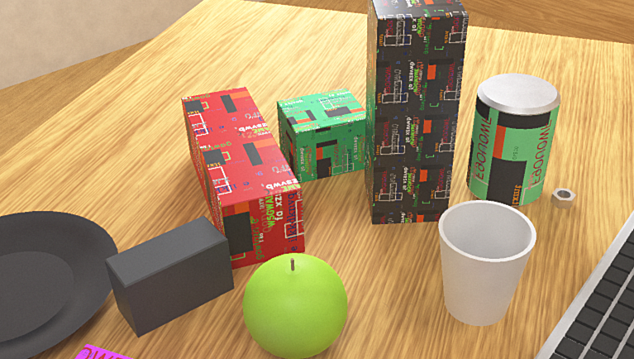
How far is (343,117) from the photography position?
2.247 ft

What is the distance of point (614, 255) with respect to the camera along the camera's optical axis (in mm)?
582

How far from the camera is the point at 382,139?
58.9 centimetres

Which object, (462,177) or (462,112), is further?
(462,112)

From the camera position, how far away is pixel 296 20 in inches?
41.21

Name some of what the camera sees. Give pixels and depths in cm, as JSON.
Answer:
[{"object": "box", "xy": [322, 134], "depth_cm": 67.7}, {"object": "block", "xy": [170, 275], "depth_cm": 52.8}, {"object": "can", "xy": [512, 138], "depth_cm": 61.2}]

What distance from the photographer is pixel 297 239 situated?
1.983 feet

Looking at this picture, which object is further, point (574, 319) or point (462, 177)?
point (462, 177)

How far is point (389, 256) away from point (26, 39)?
8.106ft

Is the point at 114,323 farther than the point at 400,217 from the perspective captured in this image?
No

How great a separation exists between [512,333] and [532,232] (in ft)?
0.276

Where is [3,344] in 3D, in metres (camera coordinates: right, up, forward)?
(-0.243, -0.128, 0.529)

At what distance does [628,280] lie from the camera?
21.95 inches

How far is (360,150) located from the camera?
2.309 ft

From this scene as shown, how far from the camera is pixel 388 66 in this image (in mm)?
549

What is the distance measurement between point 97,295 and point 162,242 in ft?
0.235

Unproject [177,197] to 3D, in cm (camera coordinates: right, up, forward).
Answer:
(-14.1, -1.8, 68.9)

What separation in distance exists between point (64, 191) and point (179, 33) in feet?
1.295
